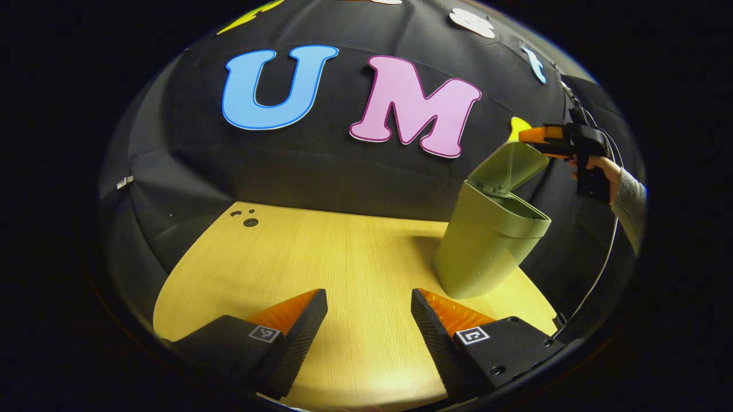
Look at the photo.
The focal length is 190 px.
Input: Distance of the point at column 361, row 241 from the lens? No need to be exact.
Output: Approx. 21 in
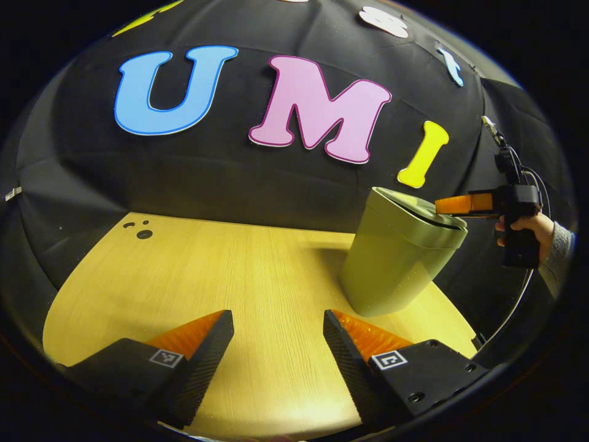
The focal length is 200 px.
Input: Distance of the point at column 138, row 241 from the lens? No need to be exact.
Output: Approx. 17 in
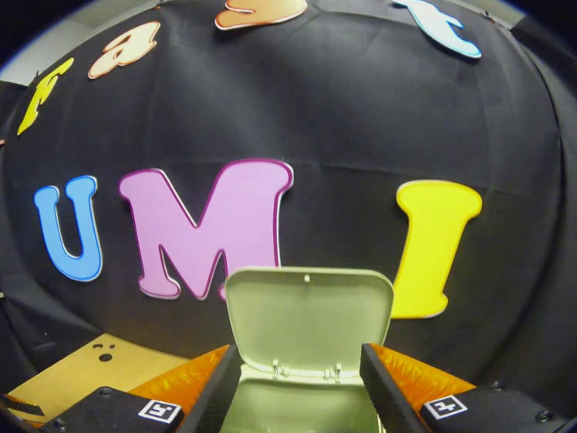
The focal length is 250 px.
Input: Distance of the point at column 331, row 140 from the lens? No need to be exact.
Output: Approx. 14 in
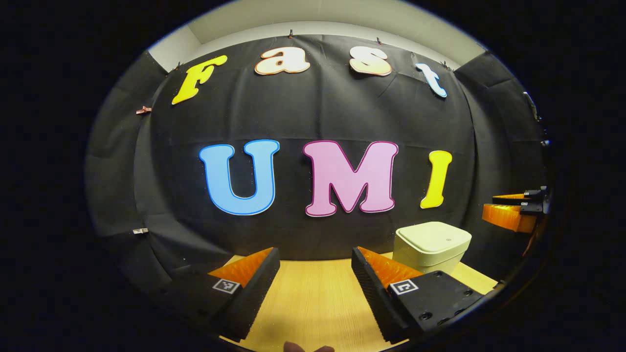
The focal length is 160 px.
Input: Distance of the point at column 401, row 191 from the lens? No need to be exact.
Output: Approx. 22 in
